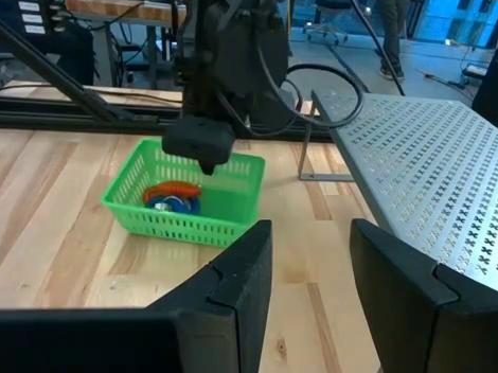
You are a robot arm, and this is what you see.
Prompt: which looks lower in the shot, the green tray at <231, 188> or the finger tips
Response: The finger tips.

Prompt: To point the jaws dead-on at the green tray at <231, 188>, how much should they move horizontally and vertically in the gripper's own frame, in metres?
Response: 0.081 metres left and 0.110 metres down.

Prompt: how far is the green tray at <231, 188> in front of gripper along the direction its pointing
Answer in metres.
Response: 0.319 metres.

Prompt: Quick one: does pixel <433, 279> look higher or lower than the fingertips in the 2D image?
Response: Lower.

